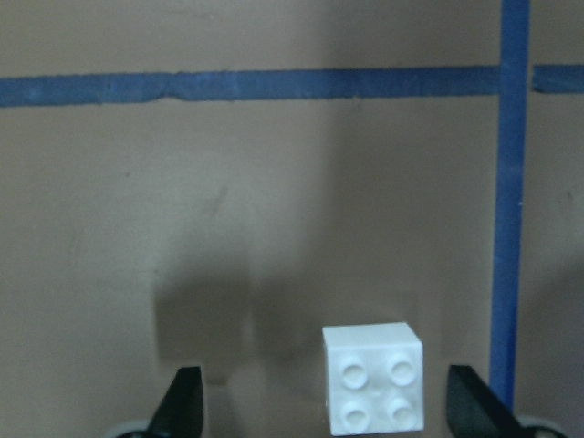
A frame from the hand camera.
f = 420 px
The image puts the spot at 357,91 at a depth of fifteen centimetres.
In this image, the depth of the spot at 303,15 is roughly fifteen centimetres.
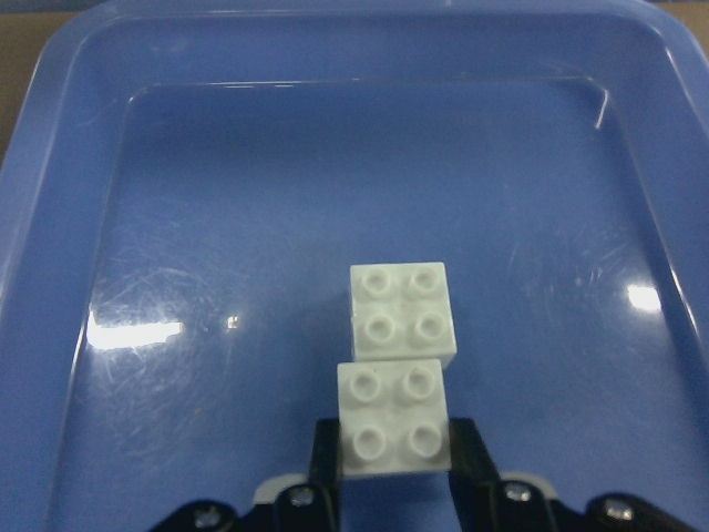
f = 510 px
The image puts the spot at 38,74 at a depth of nineteen centimetres.
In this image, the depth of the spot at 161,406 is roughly seventeen centimetres.
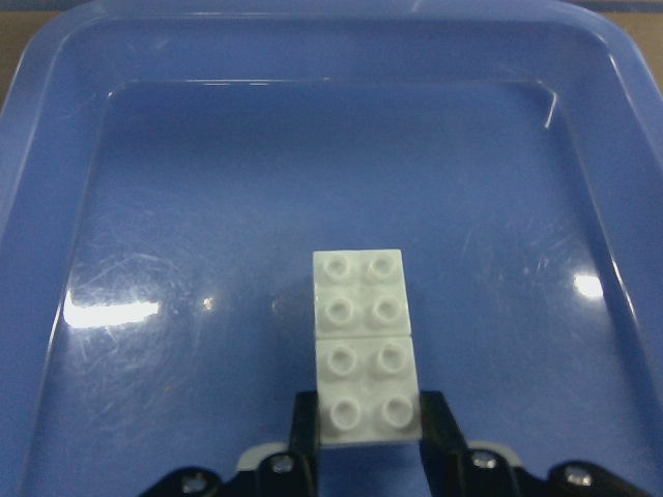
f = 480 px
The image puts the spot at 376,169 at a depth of twenty-one centimetres.
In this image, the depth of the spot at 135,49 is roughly twenty-two centimetres.
